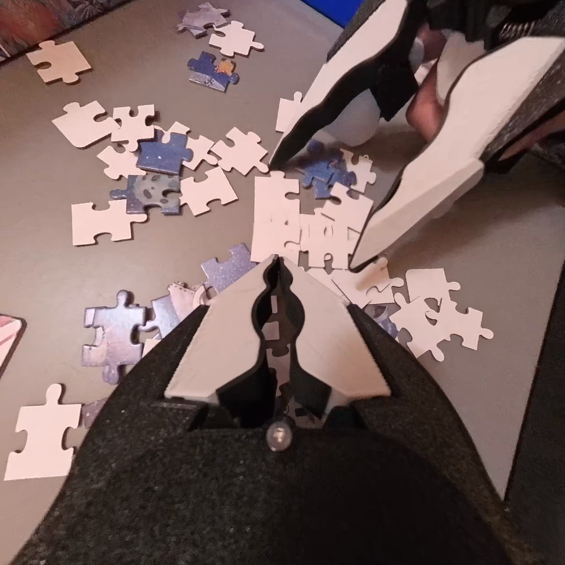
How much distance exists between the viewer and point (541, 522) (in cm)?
13.0

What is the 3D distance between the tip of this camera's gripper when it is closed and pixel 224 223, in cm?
4.6

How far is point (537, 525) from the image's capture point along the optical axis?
130mm

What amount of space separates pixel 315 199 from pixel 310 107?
0.176 feet

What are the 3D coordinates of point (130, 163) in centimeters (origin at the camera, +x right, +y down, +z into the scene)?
(-10.1, -7.9, 15.7)

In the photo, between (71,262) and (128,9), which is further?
(128,9)

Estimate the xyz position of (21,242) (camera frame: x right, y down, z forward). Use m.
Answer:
(-0.150, -0.023, 0.137)

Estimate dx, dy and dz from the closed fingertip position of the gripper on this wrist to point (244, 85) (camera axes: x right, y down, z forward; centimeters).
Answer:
(-3.0, -14.0, 3.3)

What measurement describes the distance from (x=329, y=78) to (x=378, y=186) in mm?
80

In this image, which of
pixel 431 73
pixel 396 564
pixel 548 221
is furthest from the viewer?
pixel 548 221

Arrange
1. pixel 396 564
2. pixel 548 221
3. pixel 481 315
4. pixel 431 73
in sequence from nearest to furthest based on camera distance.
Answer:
pixel 396 564, pixel 431 73, pixel 481 315, pixel 548 221

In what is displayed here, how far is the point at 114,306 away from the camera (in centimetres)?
13.6

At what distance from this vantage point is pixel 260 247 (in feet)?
0.513

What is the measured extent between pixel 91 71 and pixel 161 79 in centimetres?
4.7

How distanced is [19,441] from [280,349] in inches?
5.32

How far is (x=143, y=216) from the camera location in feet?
0.491

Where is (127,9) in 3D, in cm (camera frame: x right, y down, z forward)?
(-12.2, -21.4, 18.6)

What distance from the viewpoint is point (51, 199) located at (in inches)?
5.70

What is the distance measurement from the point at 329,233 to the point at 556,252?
0.190 metres

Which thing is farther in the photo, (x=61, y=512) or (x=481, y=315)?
(x=481, y=315)

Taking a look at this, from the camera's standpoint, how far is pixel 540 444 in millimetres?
144

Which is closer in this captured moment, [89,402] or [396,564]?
[396,564]

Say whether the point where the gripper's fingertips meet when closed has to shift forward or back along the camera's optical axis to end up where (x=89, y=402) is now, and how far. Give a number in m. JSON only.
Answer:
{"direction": "back", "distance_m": 0.029}

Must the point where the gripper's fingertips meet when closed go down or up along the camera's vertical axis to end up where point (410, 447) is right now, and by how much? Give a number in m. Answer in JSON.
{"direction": "down", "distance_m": 0.051}

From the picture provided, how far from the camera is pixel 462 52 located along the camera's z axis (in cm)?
11.6

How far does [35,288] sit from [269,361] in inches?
5.42

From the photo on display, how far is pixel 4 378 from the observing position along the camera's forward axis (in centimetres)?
12.1
